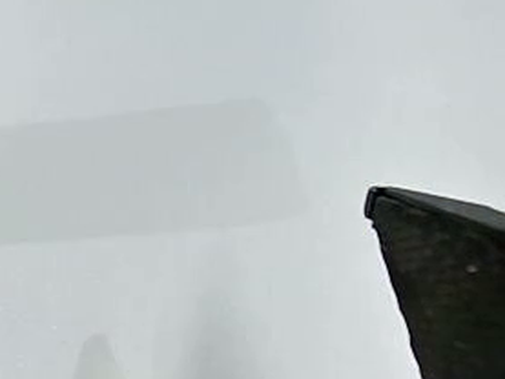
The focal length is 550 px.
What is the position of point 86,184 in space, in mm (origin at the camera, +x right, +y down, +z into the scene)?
(-48, -1, 157)

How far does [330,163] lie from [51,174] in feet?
0.270

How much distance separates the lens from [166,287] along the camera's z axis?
0.145 m

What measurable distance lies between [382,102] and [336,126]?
0.017m

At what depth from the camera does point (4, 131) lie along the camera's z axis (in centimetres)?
16.2

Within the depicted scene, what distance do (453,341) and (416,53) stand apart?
0.424ft

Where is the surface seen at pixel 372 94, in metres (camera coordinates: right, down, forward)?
(0.036, -0.030, 0.183)

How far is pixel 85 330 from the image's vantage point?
0.448ft

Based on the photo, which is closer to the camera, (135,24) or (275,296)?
(275,296)

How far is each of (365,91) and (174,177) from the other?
0.067m

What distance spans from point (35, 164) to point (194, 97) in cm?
5.5

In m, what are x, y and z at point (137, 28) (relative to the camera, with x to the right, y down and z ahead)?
(-0.039, -0.056, 0.187)

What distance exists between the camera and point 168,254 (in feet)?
0.491

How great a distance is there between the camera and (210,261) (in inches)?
5.92

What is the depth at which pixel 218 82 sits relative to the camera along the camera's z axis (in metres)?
0.180

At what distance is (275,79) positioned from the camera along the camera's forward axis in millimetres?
182

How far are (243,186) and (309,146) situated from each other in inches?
0.95

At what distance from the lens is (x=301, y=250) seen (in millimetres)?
155

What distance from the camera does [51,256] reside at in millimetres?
145
